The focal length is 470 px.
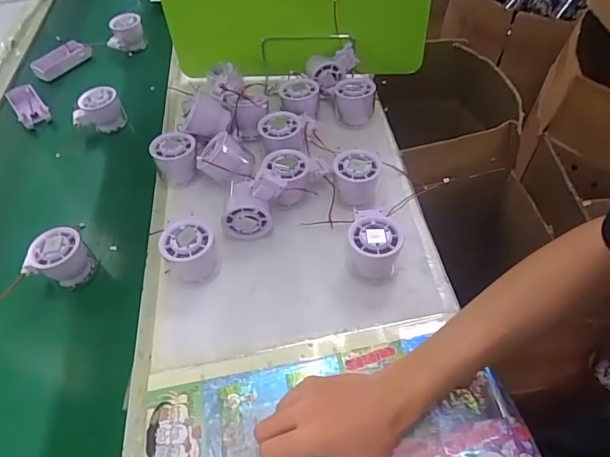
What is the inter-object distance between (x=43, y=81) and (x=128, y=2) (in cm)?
44.2

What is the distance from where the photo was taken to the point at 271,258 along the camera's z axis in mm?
555

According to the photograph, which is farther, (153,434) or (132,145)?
(132,145)

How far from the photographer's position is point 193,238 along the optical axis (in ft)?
1.66

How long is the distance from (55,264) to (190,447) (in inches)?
10.26

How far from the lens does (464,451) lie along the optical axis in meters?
0.40

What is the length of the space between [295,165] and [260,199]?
0.07m

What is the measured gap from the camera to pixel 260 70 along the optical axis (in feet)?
2.75

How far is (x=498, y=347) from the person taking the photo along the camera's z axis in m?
0.40

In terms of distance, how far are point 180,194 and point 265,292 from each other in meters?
0.19

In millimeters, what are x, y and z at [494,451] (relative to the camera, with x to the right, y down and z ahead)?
(162, 192, 399)

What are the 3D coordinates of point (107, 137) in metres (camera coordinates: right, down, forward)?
(-0.324, -0.149, 0.764)

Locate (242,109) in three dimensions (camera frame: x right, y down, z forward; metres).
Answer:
(-0.086, -0.165, 0.645)

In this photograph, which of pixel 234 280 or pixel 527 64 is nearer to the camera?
pixel 234 280

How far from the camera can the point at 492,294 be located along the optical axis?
0.42 metres

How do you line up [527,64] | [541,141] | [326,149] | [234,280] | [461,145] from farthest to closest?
[527,64], [541,141], [461,145], [326,149], [234,280]

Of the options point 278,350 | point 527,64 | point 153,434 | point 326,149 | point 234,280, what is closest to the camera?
point 153,434

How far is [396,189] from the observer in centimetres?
60.2

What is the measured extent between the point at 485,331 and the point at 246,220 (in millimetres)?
283

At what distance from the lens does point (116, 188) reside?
828mm

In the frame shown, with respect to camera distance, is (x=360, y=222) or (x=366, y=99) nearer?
(x=360, y=222)

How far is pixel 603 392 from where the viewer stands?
765 mm

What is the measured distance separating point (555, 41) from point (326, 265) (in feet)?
3.76
